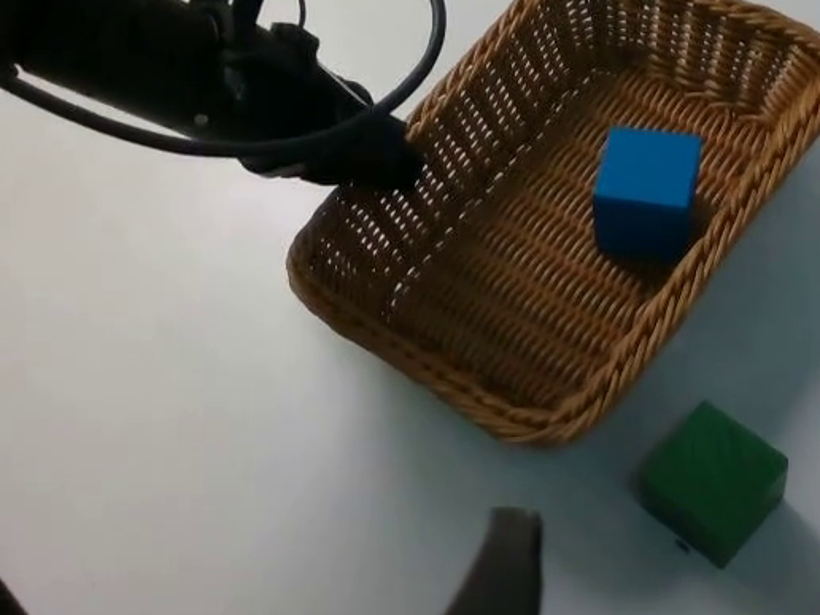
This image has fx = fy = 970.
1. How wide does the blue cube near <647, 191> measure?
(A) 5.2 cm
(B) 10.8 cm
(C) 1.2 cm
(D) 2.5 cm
(A) 5.2 cm
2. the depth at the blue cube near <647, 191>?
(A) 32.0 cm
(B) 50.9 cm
(B) 50.9 cm
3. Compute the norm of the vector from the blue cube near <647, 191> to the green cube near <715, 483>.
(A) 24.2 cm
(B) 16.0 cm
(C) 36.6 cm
(B) 16.0 cm
